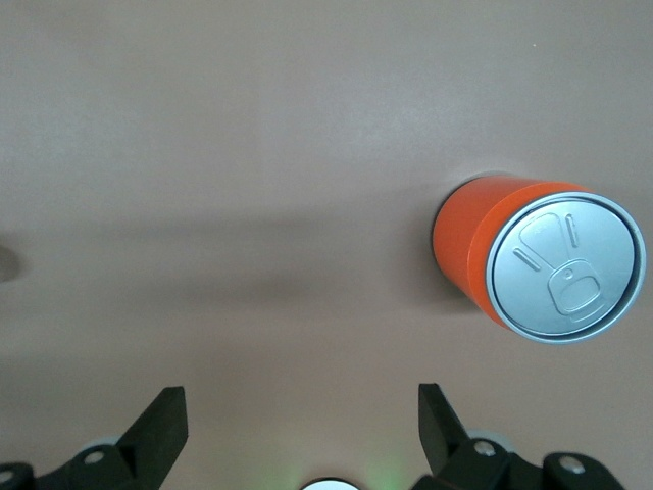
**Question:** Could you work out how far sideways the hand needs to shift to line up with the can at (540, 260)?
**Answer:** Right 9 inches.

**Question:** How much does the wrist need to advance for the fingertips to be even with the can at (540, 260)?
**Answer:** Around 10 inches.

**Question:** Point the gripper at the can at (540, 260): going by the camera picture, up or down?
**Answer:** Up.

